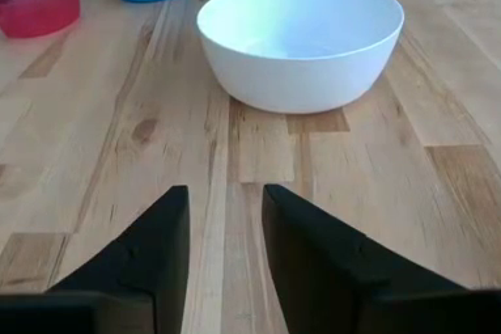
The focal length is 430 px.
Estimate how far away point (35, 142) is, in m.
0.339
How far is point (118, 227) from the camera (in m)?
0.261
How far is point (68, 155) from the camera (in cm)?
32.1
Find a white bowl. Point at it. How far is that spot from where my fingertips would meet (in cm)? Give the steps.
Where the fingertips would meet: at (230, 200), depth ~ 10.9 cm
White bowl: at (302, 39), depth ~ 39.8 cm
Forward = object depth - fingertip depth = 39.8 - 10.9 = 28.9 cm
Right of the fingertips ~ 9.6 cm
Down from the fingertips ~ -10.1 cm
Distance = sqrt(forward**2 + right**2 + down**2) = sqrt(28.9**2 + 9.6**2 + (-10.1)**2) = 32.1 cm
